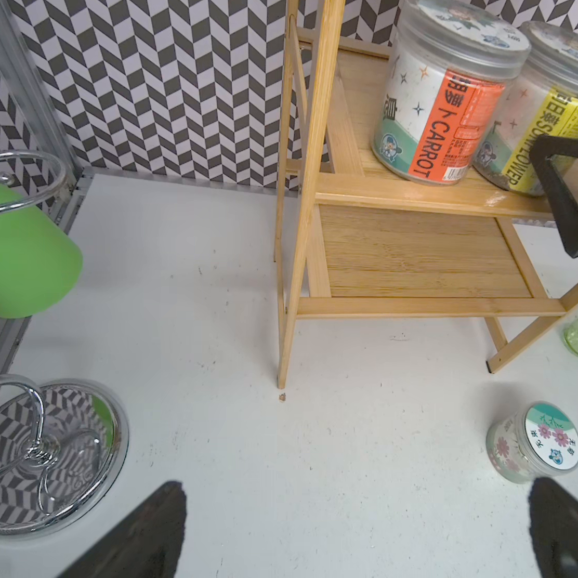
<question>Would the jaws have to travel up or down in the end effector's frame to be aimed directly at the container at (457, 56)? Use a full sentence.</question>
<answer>In the end effector's frame, the vertical direction toward the container at (457, 56) is up.</answer>
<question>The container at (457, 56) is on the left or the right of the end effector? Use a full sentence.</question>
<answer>Relative to the end effector, the container at (457, 56) falls on the right.</answer>
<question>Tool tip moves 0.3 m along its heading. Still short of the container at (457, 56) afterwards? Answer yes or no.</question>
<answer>No.</answer>
